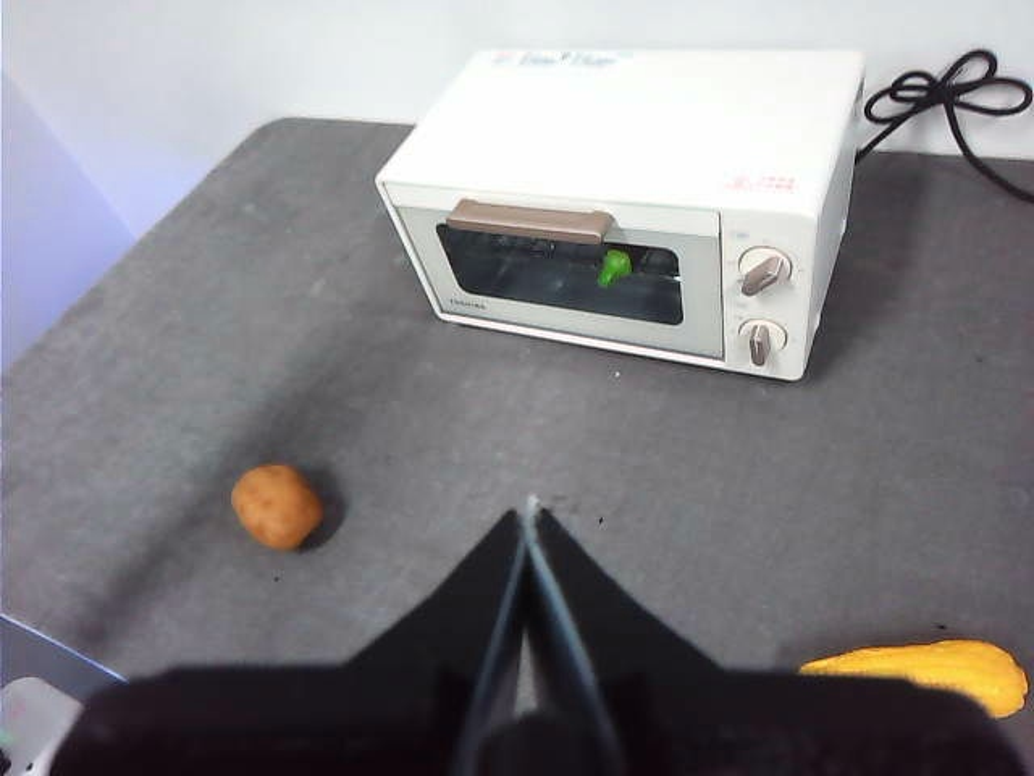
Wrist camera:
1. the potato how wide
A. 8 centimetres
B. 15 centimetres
A
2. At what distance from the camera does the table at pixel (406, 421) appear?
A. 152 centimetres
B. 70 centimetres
B
